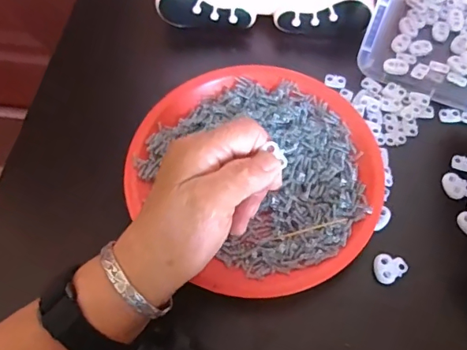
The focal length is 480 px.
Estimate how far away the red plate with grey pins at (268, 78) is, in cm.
38.6
